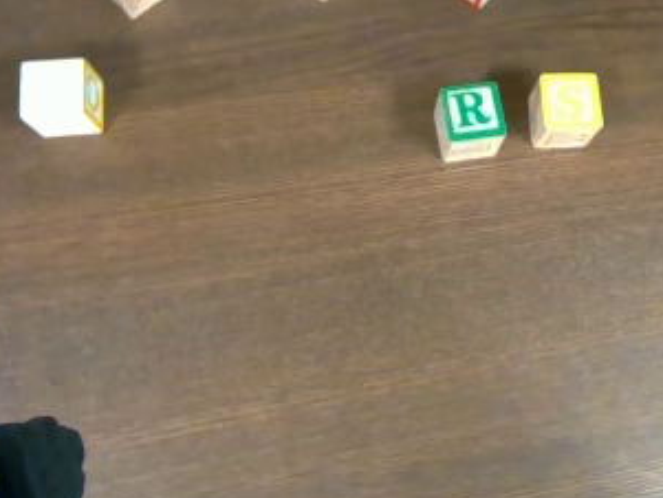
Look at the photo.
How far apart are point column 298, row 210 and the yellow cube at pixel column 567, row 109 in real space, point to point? 14.7 centimetres
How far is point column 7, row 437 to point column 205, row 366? 27.5 centimetres
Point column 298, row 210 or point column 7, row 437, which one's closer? point column 7, row 437
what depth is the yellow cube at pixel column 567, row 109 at 34.6 centimetres
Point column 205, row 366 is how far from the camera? 36.1 centimetres
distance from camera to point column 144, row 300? 36.9 centimetres
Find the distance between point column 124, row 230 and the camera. 37.6 centimetres
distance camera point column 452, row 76 38.5 centimetres
